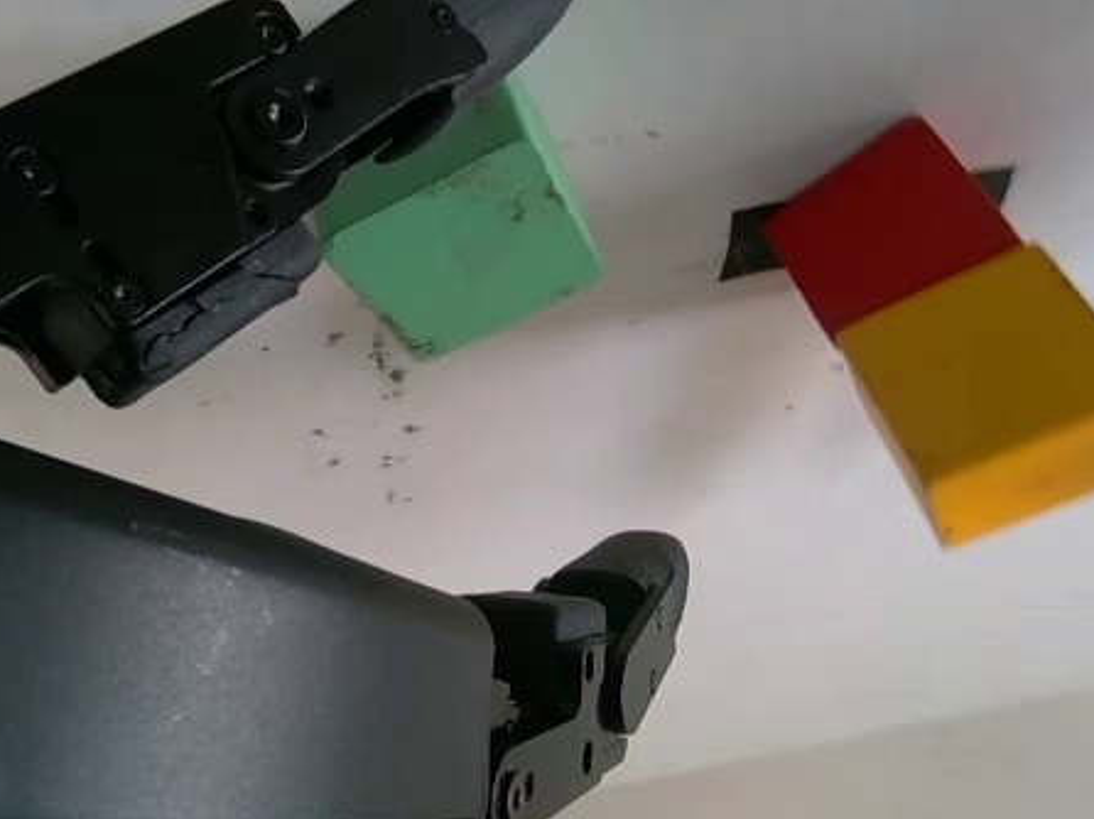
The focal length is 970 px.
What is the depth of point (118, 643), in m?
0.063
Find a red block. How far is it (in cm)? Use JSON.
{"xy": [896, 221], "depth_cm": 24.1}
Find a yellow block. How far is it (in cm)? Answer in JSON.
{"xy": [1011, 405], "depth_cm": 20.9}
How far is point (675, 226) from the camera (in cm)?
26.9
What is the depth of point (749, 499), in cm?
40.4
